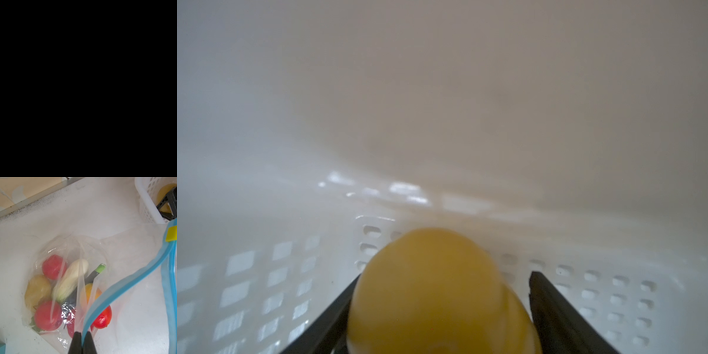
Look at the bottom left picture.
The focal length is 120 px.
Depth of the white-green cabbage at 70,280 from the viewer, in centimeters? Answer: approx. 27.8 cm
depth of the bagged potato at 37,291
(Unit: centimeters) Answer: approx. 28.9 cm
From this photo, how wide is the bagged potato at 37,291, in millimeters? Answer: approx. 82 mm
